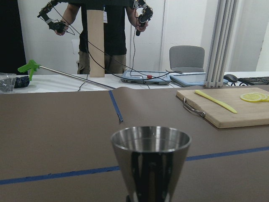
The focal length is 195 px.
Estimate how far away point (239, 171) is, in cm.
31.5
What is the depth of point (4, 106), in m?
0.517
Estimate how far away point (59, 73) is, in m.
1.048
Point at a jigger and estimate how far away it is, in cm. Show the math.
Position in the image: (150, 162)
Edge pixels: (118, 163), (183, 163)
Size in pixels = 183 - 118 = 65 px
Actual size ≈ 6.0 cm
Depth = focal length * actual size / size in pixels = 195 * 6.0 / 65 = 18.0 cm
